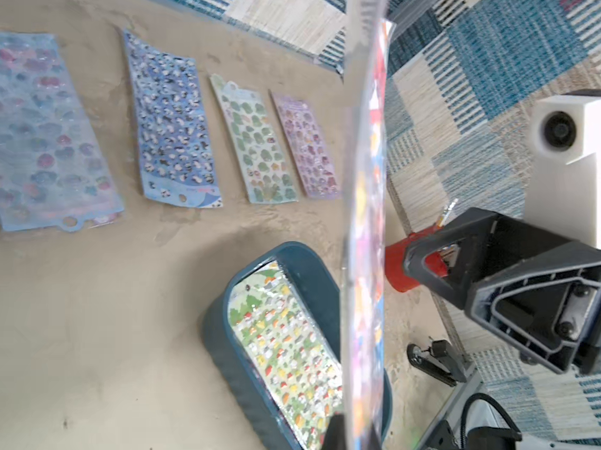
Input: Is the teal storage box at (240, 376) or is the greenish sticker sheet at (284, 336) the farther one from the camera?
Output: greenish sticker sheet
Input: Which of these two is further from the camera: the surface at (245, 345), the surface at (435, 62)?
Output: surface at (435, 62)
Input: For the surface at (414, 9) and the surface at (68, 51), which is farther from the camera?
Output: surface at (414, 9)
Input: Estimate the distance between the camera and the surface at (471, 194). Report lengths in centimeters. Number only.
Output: 71.0
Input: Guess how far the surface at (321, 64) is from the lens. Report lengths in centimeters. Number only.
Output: 81.1
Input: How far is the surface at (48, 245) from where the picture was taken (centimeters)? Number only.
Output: 33.9
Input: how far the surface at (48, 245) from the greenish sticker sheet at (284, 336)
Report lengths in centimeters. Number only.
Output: 24.8
